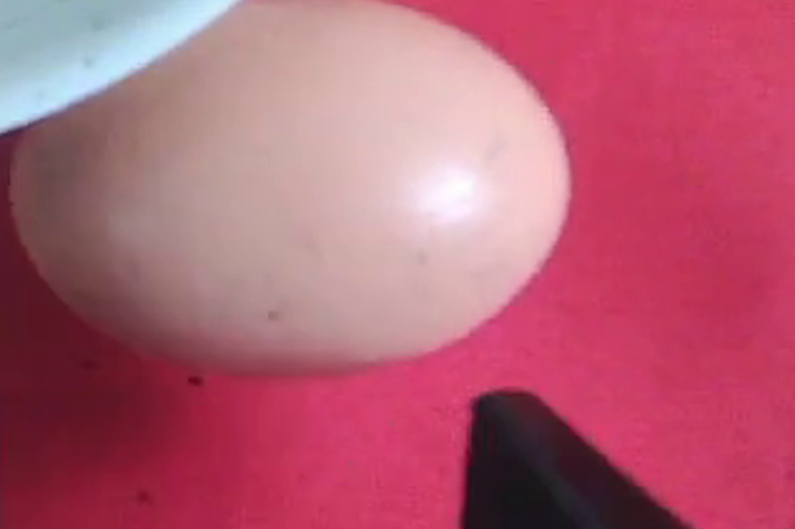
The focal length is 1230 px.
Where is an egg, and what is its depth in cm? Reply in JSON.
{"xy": [319, 191], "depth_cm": 11.4}
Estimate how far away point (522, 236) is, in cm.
12.1
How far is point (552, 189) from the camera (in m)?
0.123
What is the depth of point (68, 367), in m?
0.151
